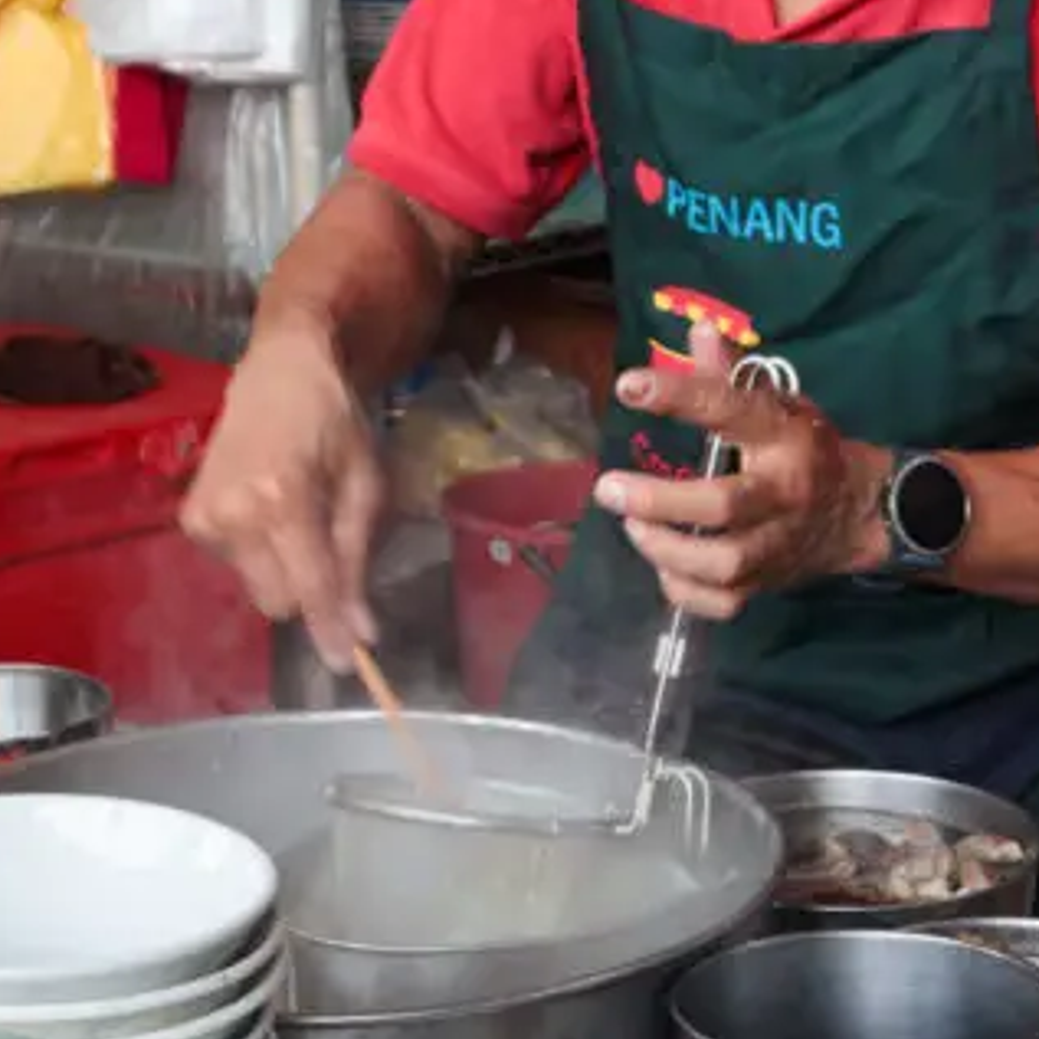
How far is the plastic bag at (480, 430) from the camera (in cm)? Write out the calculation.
Opposite edges: (389, 431), (598, 431)
Real size ≈ 29.8 cm
Apparent size = 598 - 389 = 209 px
Focal length ≈ 2800 px
Distance = focal length · real size / apparent size = 2800 · 29.8 / 209 = 399.2 cm
